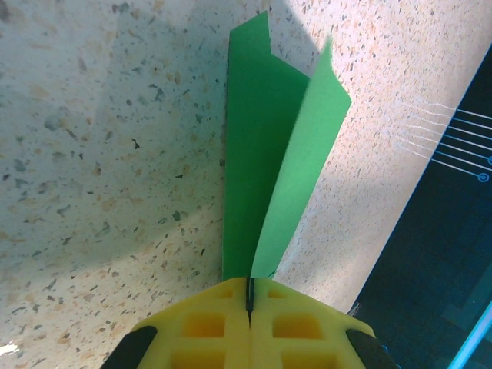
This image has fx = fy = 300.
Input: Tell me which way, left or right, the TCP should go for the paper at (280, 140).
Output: Confirmed: right.
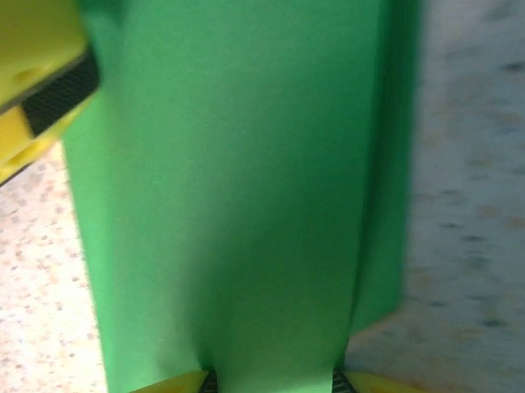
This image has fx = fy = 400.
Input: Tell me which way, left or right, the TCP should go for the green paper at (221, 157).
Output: Confirmed: left.
